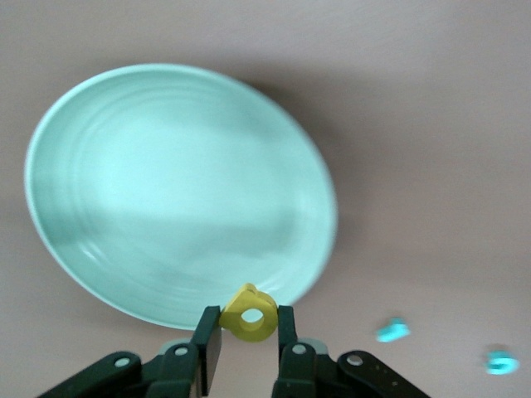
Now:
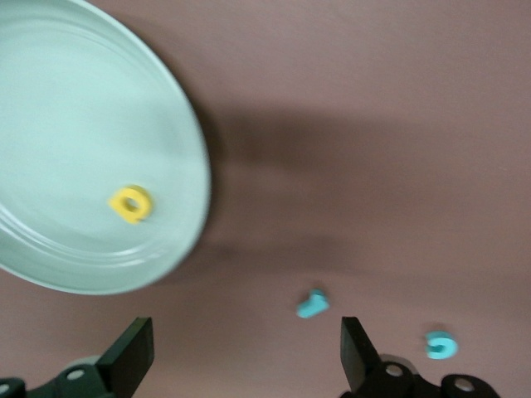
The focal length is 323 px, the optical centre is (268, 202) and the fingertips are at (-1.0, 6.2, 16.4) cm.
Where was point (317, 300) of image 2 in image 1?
[397, 328]
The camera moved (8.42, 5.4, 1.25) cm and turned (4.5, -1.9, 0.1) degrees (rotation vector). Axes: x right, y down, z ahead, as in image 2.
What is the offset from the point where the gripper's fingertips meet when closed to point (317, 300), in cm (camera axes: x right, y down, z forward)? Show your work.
In image 1: (397, 328)
Lens distortion: small
Corrected for the turn = (397, 328) rotated by (-4.5, 1.9, -0.1) degrees = (415, 360)
Parallax in x = 415 - 317 = 98 px
Pixels from centre = 415 - 268 = 147 px
Depth = (focal length · move right - pixels from centre · move ahead) / parallax = (323 · 8.42 - 147 · 1.25) / 98 = (2719.66 - 183.75) / 98 = 2535.91 / 98 = 25.9 cm
Right of the camera = (x - centre x) · depth / focal length = (317 - 268) · 25.9 / 323 = 3.9 cm
Down from the camera = (y - centre y) · depth / focal length = (300 - 202) · 25.9 / 323 = 7.9 cm
From the fingertips = (right, down, depth) - fingertips = (3.9, 7.9, 25.9) - (-1.0, 6.2, 16.4) = (4.9, 1.7, 9.5) cm
Would the fingertips close on that exact spot? no
